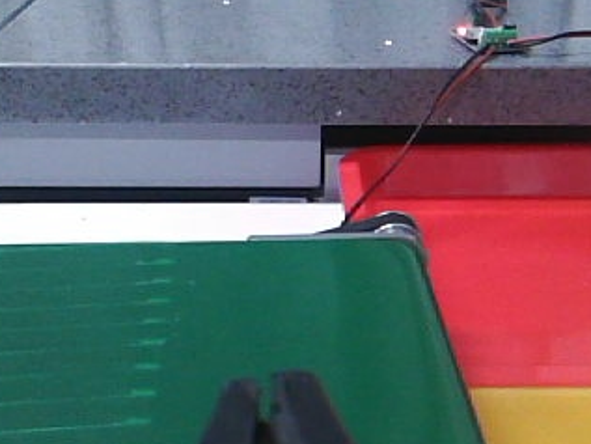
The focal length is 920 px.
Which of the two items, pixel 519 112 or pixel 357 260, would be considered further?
pixel 519 112

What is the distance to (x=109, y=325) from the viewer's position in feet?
1.137

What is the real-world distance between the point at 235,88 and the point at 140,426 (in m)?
0.301

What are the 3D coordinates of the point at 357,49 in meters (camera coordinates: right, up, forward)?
(0.039, 0.110, 0.585)

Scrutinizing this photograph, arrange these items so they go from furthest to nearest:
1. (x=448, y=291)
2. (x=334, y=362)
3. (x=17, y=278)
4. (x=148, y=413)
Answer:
(x=448, y=291) > (x=17, y=278) > (x=334, y=362) > (x=148, y=413)

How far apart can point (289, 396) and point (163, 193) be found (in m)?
0.515

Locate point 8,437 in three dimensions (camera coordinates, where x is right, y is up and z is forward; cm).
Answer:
(-9.1, -6.8, 29.1)

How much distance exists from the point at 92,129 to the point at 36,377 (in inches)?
11.34

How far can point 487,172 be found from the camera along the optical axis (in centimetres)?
59.1

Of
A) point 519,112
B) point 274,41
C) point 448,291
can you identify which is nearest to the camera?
point 448,291

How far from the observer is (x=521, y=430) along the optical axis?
37.7 centimetres

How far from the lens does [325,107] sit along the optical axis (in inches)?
22.22

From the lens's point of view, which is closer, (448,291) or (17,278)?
(17,278)

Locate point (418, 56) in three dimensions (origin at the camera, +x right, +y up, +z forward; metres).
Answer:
(0.077, 0.103, 0.572)

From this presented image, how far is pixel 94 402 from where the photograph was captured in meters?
0.306

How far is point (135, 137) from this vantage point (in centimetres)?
58.6

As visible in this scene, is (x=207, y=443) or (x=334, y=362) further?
(x=334, y=362)

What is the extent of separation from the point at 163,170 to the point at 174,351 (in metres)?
0.284

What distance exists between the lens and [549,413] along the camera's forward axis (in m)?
0.376

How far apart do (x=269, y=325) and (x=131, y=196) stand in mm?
288

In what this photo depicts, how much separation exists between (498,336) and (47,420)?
9.66 inches

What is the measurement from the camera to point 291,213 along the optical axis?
59.0cm

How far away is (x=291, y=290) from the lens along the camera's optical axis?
1.210 ft
